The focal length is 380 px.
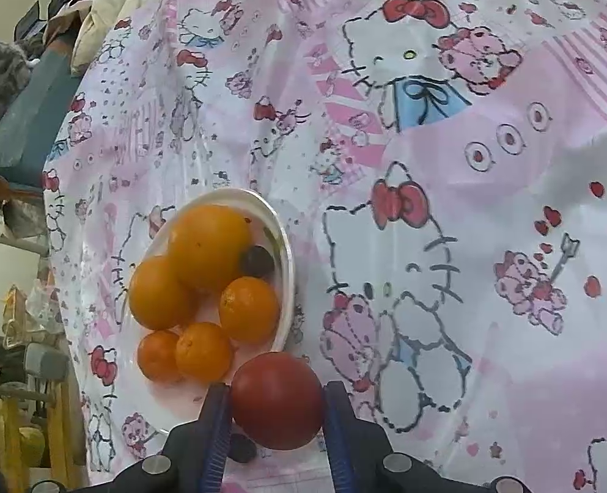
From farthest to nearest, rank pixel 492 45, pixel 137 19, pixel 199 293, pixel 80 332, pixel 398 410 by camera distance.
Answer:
pixel 137 19
pixel 80 332
pixel 199 293
pixel 492 45
pixel 398 410

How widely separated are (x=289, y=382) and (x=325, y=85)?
0.781 ft

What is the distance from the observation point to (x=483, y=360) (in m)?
0.160

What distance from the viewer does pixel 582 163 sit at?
0.152m

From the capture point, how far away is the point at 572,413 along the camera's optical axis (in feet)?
0.384

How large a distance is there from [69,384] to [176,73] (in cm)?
158.3

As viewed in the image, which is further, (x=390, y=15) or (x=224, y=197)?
(x=224, y=197)

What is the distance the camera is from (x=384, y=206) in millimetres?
210

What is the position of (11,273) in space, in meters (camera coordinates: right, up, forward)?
(-2.005, -0.112, 2.034)

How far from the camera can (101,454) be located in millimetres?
295

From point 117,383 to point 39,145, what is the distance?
461 mm

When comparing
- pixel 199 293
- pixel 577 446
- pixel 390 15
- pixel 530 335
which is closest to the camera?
pixel 577 446

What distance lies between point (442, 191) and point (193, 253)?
0.168 meters

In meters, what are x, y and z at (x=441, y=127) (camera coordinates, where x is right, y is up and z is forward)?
(0.081, 0.071, 0.204)

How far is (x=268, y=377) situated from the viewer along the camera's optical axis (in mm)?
109

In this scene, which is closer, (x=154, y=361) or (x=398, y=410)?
(x=398, y=410)

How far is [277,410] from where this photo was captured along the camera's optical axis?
4.13 inches

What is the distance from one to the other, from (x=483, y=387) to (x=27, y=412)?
94.15 inches

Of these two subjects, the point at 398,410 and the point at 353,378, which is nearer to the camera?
the point at 398,410

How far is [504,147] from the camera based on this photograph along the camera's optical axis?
0.596 ft

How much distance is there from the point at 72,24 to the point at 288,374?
1021mm

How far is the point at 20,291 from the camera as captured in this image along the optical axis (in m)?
1.769

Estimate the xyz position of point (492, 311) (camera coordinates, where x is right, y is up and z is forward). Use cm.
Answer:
(9.5, -2.9, 17.0)
